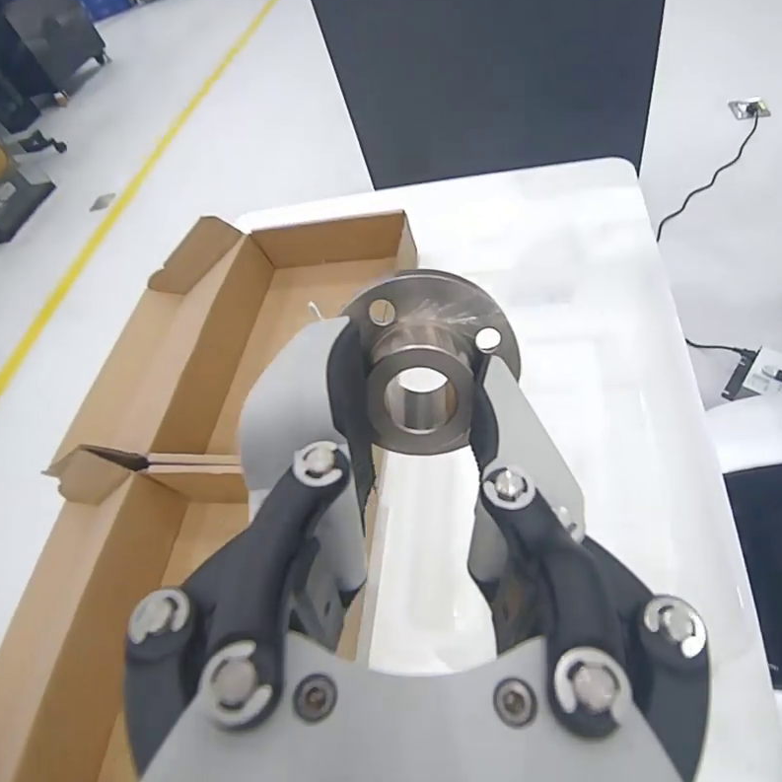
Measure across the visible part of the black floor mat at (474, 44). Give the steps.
Physical span ≈ 72.8 cm
Opposite edges: (329, 55), (660, 32)
Apparent span = √((660 - 329)² + (55 - 32)²) = 332 px
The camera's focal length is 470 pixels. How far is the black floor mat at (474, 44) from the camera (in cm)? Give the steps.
Distance = focal length × physical span / apparent span = 470 × 72.8 / 332 = 103.1 cm
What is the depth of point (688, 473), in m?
0.380
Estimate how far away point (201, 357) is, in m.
0.513
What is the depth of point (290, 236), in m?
0.603
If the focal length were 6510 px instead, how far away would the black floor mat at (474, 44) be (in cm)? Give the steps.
Distance = focal length × physical span / apparent span = 6510 × 72.8 / 332 = 1427.5 cm
